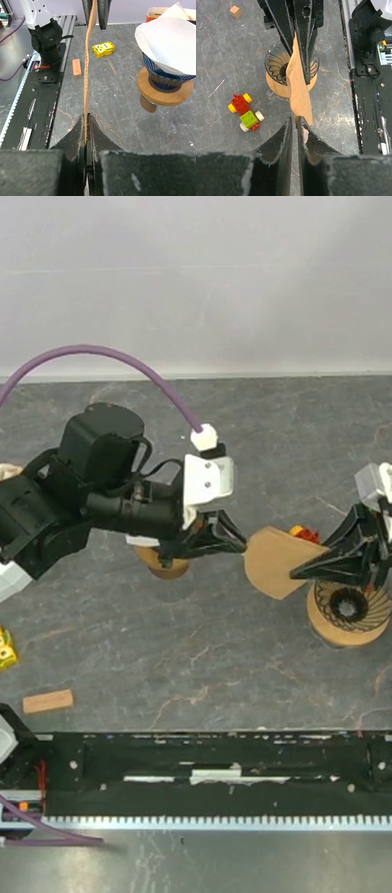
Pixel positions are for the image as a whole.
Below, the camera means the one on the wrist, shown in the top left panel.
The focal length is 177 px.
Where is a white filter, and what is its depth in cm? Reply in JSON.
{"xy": [177, 45], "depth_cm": 24.3}
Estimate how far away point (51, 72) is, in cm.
56.7
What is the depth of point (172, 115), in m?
0.45
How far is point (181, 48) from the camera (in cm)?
23.9
